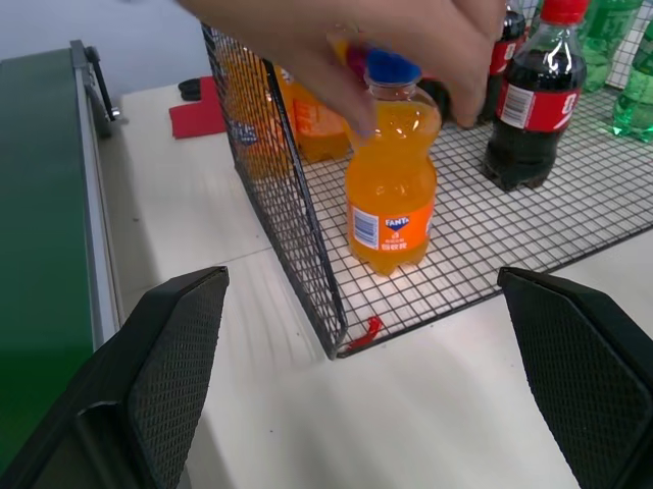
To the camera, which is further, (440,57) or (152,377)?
(440,57)

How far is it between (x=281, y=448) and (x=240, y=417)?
31 millimetres

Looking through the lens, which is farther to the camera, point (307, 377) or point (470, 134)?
point (470, 134)

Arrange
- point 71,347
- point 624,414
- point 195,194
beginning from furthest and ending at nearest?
point 195,194
point 71,347
point 624,414

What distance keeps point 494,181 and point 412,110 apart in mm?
196

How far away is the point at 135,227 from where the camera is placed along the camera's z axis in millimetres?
365

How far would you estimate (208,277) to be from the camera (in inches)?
3.66

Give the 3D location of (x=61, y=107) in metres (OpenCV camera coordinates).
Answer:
(-0.261, -0.138, 0.395)

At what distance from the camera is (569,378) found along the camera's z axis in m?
0.074

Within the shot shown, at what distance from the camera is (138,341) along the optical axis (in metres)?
0.065

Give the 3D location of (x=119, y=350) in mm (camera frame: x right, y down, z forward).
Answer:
(-33, 17, 63)

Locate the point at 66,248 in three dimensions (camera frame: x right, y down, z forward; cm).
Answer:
(-15.7, 0.1, 24.3)

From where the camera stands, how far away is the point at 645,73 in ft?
1.237

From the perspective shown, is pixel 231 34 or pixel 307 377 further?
pixel 307 377

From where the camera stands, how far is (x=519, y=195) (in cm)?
37.2

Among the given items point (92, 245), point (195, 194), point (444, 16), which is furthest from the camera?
point (195, 194)

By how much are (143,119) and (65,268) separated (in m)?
0.343

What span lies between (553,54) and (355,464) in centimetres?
31.8

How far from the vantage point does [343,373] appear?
0.255 m

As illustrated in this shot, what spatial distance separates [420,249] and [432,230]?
5.8 cm

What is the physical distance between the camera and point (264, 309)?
29.4cm

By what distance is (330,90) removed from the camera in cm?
18.2

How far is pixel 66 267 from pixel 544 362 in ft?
0.802
